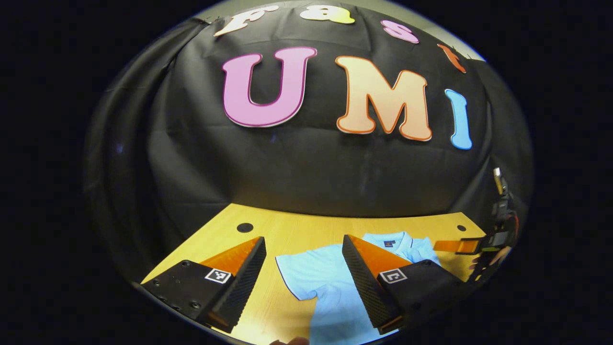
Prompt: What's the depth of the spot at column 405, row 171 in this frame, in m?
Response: 0.411 metres or so.

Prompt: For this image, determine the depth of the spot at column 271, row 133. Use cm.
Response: Depth: 41.4 centimetres.

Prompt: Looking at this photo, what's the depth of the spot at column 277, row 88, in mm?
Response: It's 370 millimetres away.

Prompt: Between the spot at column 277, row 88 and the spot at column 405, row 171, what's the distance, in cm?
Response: 48.2 centimetres or so.

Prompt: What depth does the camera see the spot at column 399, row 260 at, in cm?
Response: The camera is 8.0 centimetres from the spot at column 399, row 260.

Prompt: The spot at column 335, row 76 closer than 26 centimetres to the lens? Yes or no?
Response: no

